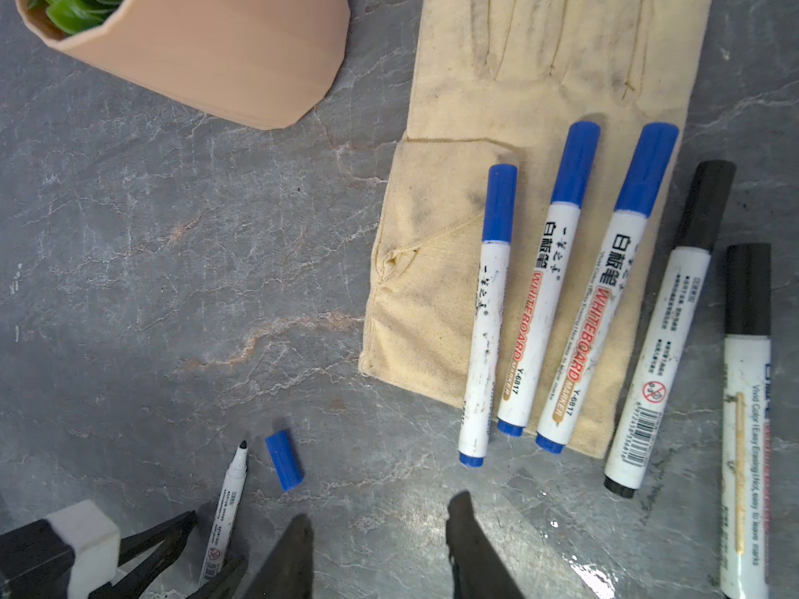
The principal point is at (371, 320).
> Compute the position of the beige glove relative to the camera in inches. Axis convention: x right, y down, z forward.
(3.0, -4.5, 7.3)
